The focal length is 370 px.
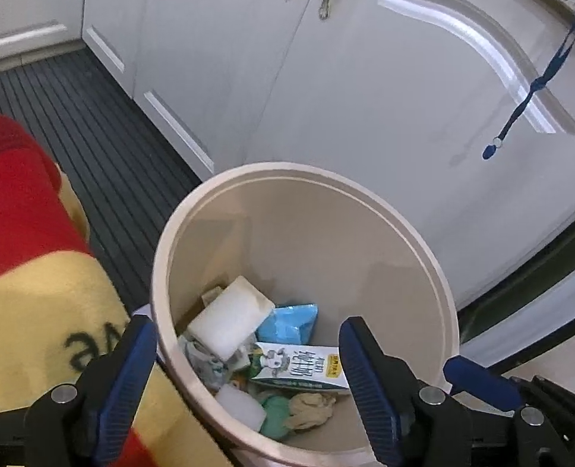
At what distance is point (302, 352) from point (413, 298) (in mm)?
140

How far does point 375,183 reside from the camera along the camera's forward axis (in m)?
0.502

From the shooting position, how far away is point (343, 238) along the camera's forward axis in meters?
0.388

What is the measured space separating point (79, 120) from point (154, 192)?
1.092 ft

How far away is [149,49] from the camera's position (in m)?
0.736

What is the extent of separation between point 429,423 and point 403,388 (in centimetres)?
1.4

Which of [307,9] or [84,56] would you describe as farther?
[84,56]

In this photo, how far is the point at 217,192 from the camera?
1.006 feet

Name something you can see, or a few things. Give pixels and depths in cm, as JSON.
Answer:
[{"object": "bin", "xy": [423, 251], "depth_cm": 34.0}, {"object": "carton", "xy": [297, 369], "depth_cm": 39.5}]

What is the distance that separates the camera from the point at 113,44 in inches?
33.45

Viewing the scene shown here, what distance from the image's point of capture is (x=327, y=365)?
0.389 m

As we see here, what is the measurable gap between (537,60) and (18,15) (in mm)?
1273

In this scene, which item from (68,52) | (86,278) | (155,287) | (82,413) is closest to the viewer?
(82,413)

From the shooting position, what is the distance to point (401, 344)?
1.183ft

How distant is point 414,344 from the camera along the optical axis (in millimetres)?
341

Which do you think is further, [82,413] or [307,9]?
[307,9]

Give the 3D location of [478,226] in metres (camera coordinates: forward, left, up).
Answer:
(0.419, -0.242, 0.010)

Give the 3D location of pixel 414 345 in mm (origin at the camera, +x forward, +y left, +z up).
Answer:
(340, -129, -110)
